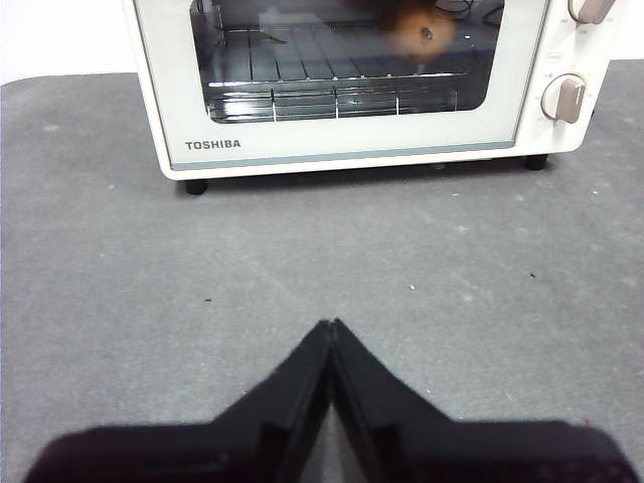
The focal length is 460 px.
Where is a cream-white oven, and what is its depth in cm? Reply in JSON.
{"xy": [258, 86], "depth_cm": 33.9}
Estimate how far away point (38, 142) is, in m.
0.485
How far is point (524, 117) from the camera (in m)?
0.379
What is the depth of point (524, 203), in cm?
38.7
